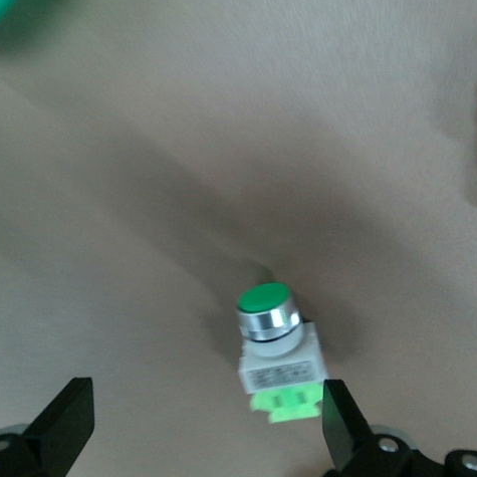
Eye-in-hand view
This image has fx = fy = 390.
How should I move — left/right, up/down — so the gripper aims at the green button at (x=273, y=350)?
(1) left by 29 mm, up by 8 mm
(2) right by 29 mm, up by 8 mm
(2)
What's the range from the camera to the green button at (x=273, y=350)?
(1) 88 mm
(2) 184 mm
(2)
